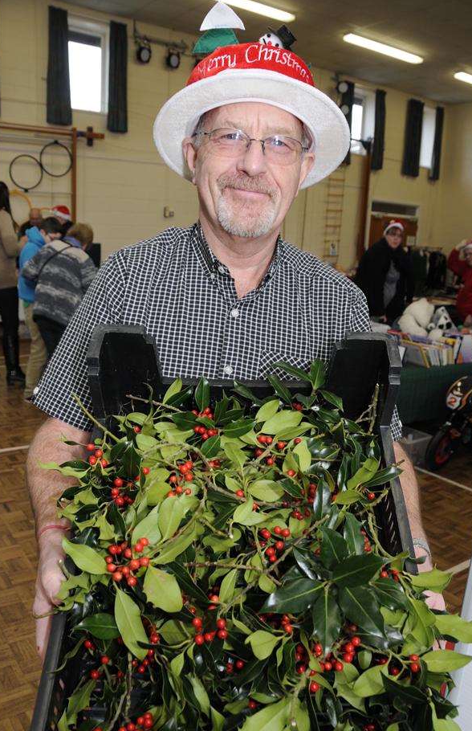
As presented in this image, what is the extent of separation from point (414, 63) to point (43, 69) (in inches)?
243

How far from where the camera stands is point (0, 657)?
219cm

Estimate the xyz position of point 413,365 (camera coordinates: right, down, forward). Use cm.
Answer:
(132, 0, 443)

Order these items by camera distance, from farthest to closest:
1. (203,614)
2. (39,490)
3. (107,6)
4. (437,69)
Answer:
(437,69)
(107,6)
(39,490)
(203,614)

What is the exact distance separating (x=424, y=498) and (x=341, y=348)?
3116 millimetres

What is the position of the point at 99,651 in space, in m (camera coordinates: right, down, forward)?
(-0.17, 0.35, 0.72)

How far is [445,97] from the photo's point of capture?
12.7 meters

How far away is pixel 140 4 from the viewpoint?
7994 millimetres

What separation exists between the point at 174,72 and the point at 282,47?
8.92m

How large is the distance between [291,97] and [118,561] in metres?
1.01

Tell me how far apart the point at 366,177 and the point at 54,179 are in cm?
656

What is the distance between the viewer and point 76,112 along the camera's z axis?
8.35m

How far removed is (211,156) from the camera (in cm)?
129

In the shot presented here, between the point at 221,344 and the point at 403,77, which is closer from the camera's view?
the point at 221,344

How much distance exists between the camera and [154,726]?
2.10 ft

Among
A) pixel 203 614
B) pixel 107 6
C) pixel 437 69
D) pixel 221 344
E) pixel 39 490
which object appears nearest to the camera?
pixel 203 614

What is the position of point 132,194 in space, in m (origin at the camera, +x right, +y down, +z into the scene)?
(-1.60, -2.63, 9.16)

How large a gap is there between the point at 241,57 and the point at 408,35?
904 cm

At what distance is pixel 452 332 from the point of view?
4.78m

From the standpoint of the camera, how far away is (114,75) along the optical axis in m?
8.42

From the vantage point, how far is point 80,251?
4674mm

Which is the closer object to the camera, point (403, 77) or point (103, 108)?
point (103, 108)

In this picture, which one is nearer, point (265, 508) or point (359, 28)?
point (265, 508)
